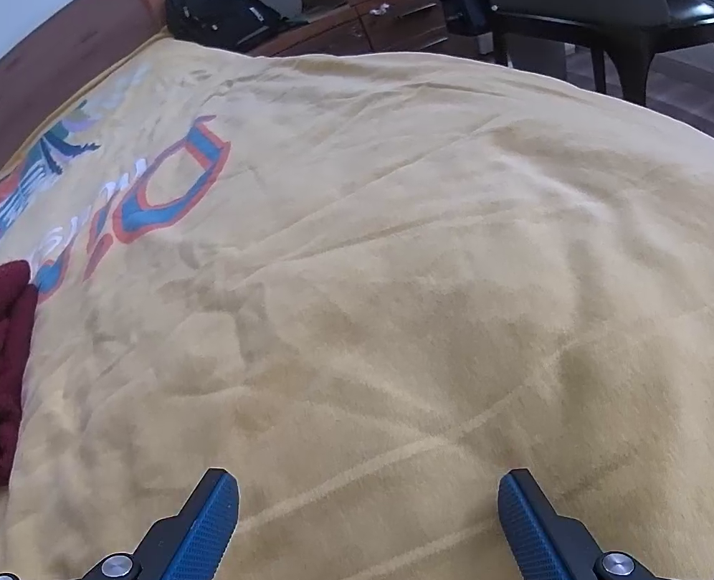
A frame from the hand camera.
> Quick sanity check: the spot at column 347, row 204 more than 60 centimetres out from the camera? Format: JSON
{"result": false}
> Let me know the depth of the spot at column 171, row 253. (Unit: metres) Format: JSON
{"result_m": 0.265}
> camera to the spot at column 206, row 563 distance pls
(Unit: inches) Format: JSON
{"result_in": 3.3}
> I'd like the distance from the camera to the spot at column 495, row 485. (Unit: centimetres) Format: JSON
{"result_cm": 10.9}
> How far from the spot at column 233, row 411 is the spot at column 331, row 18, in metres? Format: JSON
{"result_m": 1.582}
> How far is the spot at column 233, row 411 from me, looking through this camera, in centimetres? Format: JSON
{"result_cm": 16.1}
